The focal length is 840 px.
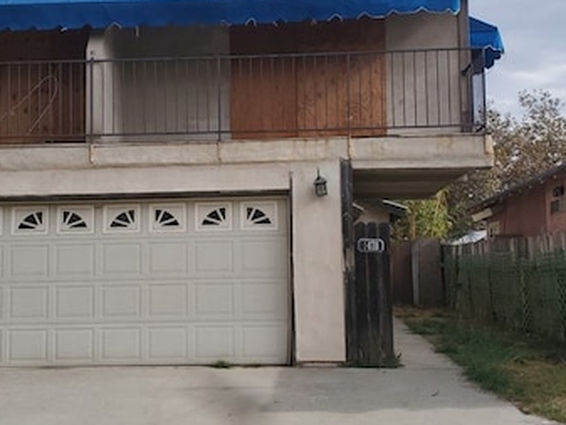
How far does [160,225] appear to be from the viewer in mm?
10688

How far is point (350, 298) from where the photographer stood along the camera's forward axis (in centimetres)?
1032

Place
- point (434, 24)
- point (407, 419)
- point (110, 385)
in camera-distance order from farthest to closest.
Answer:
point (434, 24) → point (110, 385) → point (407, 419)

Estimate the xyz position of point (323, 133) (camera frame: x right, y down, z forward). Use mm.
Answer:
(536, -1055, 11287)

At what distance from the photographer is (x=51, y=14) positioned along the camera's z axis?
10.3m

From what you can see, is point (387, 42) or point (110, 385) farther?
point (387, 42)

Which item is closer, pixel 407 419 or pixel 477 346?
pixel 407 419

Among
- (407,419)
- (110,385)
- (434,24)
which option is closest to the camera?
(407,419)

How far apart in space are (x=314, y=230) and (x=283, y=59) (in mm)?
2628

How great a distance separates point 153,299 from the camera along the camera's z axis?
1058 centimetres

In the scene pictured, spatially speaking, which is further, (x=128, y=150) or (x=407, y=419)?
(x=128, y=150)

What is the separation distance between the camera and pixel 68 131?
1149 cm

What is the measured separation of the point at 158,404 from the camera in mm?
8189

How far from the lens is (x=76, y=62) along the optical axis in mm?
10532

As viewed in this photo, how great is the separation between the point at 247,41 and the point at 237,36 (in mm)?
159

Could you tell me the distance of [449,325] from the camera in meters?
15.4

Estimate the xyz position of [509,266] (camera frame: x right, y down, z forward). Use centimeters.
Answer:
(384, 91, 1451)

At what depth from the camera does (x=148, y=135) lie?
36.3ft

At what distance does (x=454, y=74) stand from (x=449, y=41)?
0.54 meters

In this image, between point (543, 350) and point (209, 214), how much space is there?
16.0 ft

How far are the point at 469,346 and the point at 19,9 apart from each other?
742 cm

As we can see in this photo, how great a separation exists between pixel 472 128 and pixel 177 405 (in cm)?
529

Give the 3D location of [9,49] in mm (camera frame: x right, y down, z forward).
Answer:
(-3896, -2319, 11832)
